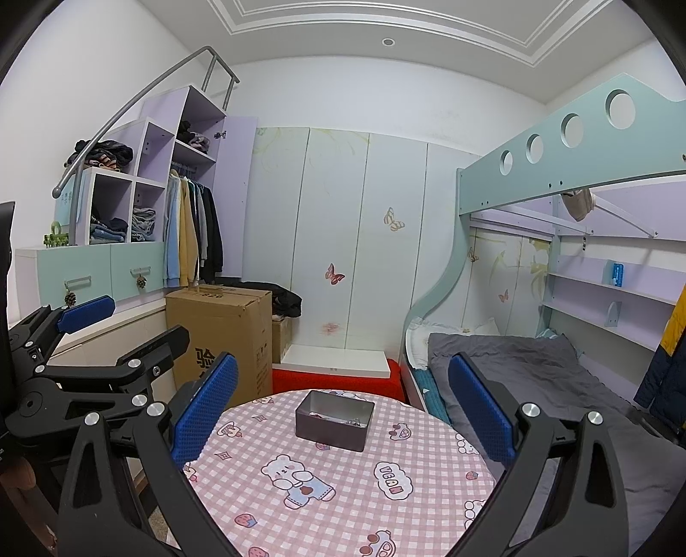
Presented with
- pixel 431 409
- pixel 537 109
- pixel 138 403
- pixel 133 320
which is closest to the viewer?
pixel 138 403

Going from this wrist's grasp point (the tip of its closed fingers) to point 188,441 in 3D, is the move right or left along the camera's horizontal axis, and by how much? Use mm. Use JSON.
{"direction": "left", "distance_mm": 52}

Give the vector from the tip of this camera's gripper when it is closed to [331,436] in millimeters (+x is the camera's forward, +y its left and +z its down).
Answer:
(312, 22, 263)

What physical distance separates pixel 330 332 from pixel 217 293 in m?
0.832

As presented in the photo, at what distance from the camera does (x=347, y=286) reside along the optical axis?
1681 mm

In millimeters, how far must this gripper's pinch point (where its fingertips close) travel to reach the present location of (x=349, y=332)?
1623

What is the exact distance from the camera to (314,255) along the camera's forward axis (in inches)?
65.36

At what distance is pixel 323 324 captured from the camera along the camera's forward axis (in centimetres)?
171.7

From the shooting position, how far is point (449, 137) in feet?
5.048

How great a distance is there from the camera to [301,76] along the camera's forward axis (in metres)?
1.497

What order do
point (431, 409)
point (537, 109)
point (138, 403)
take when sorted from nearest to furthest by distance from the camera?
point (138, 403)
point (431, 409)
point (537, 109)

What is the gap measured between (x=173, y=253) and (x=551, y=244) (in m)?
2.474

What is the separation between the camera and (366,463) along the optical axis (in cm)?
39.9

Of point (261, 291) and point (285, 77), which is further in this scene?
point (285, 77)

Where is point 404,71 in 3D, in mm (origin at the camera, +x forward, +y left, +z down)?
(1476, -456, -1533)

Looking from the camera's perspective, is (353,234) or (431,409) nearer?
(431,409)

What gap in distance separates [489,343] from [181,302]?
1.623m

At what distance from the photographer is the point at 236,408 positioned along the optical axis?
520 mm

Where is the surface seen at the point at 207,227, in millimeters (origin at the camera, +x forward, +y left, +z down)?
(1401, 793, -301)

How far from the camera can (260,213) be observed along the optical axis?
64.11 inches

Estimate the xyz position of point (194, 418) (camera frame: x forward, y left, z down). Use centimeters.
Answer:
(7.2, 5.1, 4.9)

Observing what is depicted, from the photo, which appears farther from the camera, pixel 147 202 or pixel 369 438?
pixel 147 202

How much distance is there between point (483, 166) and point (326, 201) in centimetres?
95.7

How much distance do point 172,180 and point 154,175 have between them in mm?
113

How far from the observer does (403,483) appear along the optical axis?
1.135ft

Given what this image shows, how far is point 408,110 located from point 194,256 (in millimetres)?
1639

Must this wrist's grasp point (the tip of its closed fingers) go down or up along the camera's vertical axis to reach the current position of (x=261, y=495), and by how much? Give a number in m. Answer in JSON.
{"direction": "down", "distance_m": 0.302}
